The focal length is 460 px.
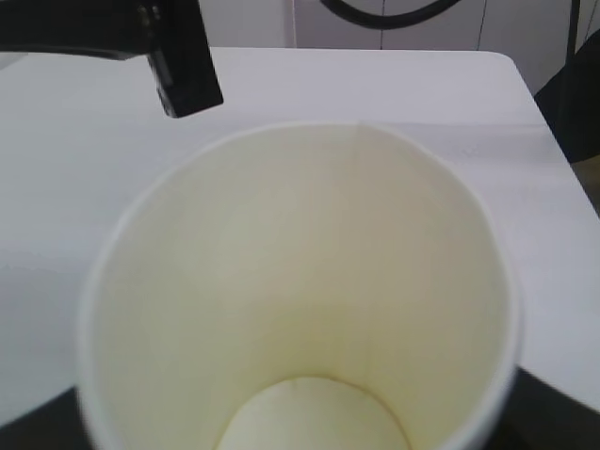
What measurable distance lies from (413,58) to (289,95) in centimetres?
16.6

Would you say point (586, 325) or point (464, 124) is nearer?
point (586, 325)

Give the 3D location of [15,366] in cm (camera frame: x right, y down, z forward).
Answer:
(-12.6, 6.3, 20.9)

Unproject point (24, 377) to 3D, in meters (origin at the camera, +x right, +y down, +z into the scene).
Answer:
(-0.119, 0.066, 0.205)

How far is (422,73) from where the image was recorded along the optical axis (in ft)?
1.60

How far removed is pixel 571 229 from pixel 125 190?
0.29m

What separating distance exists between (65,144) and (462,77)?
0.38 m

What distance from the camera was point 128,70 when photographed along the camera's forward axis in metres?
0.52

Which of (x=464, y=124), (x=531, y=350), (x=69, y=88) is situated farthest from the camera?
(x=69, y=88)

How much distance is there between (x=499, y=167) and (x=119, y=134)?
30.6 cm

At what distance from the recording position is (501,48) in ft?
5.76

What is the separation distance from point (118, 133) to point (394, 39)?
161.6 centimetres

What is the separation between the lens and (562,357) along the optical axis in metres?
0.21

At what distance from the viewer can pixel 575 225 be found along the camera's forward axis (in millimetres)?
287

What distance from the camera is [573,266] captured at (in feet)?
0.85

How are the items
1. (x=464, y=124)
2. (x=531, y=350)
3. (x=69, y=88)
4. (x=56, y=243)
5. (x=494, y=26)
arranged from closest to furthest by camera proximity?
1. (x=531, y=350)
2. (x=56, y=243)
3. (x=464, y=124)
4. (x=69, y=88)
5. (x=494, y=26)

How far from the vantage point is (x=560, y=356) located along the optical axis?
0.707 ft

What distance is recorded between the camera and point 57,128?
402mm

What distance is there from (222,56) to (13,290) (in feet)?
1.26

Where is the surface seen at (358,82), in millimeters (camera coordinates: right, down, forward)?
(61, -148, 478)

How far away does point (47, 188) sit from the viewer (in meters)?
0.33

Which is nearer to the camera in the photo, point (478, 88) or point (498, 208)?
point (498, 208)

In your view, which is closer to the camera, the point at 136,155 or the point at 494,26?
the point at 136,155
